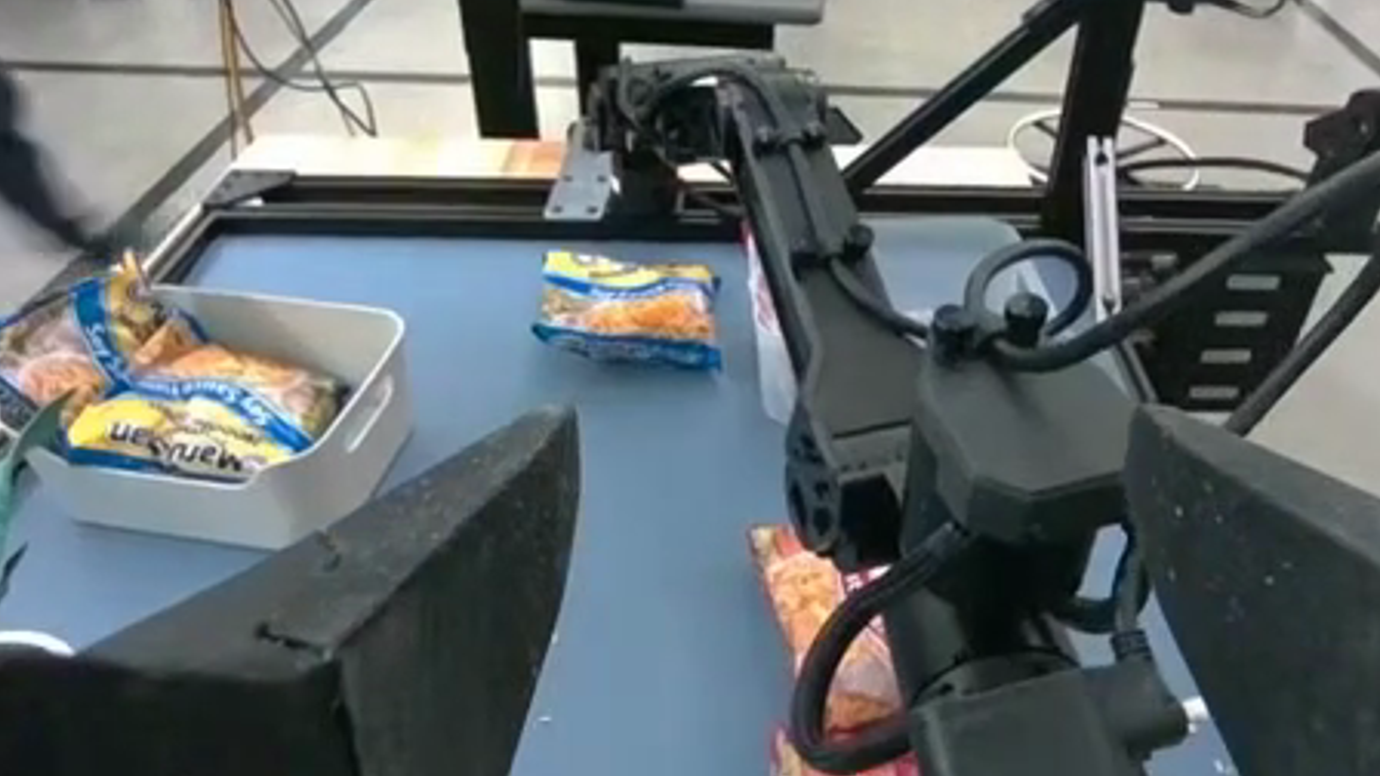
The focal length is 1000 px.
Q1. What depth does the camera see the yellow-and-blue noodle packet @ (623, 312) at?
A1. 69.8cm, roughly.

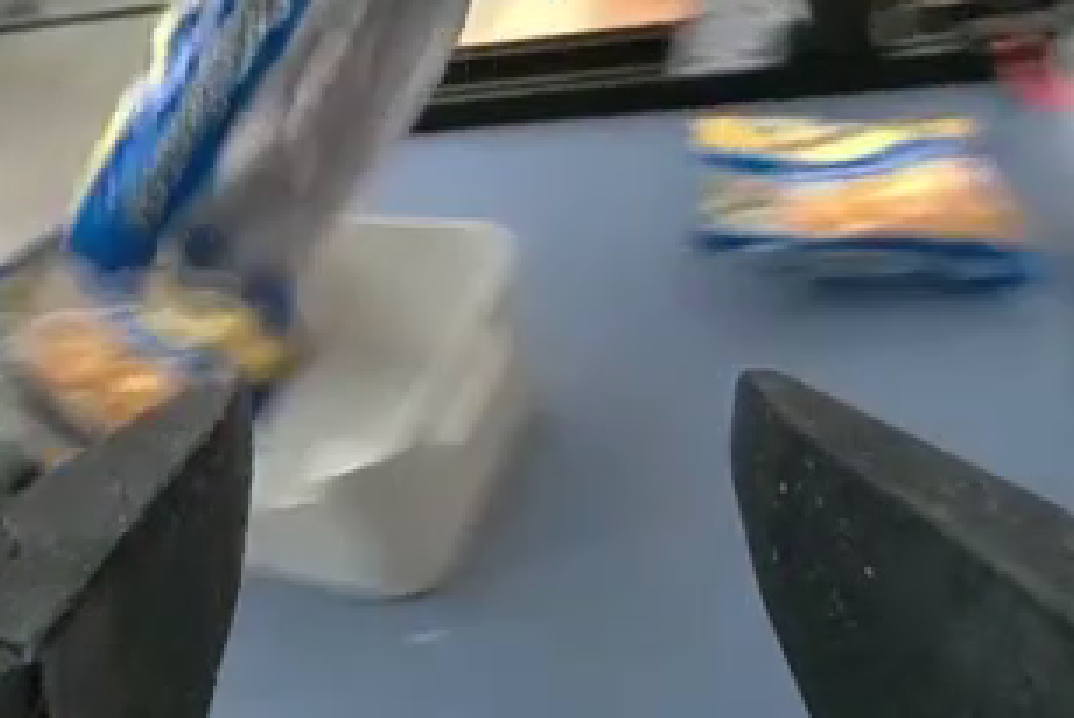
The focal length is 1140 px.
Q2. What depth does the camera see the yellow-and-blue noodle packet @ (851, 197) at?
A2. 47.8cm, roughly.

